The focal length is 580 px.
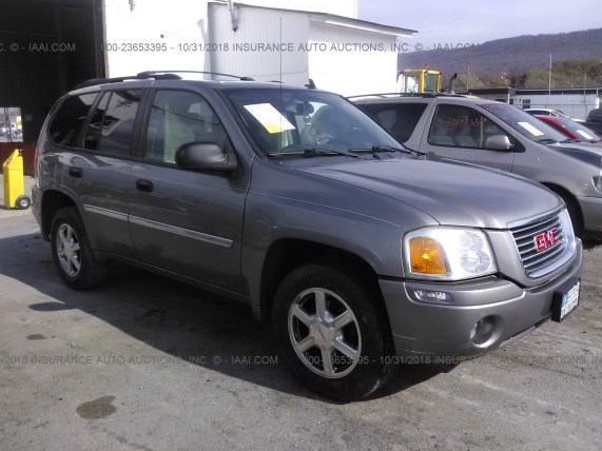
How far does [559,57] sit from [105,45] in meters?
74.8

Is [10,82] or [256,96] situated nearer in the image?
[256,96]

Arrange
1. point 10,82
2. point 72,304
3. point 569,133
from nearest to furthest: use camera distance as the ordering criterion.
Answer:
point 72,304 → point 569,133 → point 10,82

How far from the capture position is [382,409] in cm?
327

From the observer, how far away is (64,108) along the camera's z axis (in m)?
5.43

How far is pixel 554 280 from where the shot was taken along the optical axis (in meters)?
3.27

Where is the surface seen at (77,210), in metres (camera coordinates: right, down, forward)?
(-1.97, -0.13, 5.10)

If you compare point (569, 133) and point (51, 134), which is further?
point (569, 133)

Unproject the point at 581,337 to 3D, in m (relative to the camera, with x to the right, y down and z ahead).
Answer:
(2.05, 0.82, 4.27)

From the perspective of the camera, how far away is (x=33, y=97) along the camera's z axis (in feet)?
69.5

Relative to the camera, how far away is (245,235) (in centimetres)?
355

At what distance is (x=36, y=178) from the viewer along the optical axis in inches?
222

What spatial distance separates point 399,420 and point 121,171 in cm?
274

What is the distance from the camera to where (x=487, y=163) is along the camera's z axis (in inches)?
273

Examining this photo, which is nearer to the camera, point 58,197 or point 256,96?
point 256,96

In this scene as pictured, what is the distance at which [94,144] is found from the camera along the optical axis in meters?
4.85

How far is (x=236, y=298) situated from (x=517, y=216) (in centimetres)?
178

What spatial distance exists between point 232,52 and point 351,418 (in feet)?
48.2

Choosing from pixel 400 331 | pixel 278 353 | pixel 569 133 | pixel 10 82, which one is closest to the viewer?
pixel 400 331

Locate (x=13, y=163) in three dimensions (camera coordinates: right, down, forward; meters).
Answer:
(-5.01, -1.07, 10.10)

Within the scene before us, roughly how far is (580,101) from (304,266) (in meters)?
37.3

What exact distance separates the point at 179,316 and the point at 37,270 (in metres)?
2.34

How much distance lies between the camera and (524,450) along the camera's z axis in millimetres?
2880
